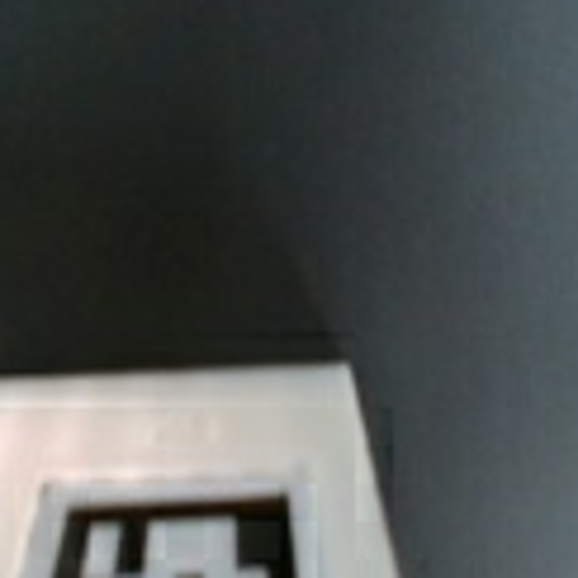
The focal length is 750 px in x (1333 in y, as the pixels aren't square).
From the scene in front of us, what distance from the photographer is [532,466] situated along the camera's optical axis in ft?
0.285

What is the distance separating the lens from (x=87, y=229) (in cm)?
7.9

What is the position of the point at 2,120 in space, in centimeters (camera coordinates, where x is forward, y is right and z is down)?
(7.6, -2.9, -1.0)

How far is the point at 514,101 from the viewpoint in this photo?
79 mm

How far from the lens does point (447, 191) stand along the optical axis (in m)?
0.081

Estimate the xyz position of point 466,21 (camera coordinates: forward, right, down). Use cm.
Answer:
(7.8, 1.8, -1.5)

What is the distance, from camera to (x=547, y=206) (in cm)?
8.2

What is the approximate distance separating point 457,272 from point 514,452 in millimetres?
14

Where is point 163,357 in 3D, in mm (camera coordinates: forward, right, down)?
(82, -14, 4)

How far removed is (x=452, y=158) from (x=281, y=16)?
20mm

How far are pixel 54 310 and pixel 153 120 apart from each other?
0.016 metres

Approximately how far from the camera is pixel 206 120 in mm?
78

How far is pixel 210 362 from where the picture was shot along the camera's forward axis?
0.269 feet

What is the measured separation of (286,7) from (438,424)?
0.031m

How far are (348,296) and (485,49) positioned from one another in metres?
0.020

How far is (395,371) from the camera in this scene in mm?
84

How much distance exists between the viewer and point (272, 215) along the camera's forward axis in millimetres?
80
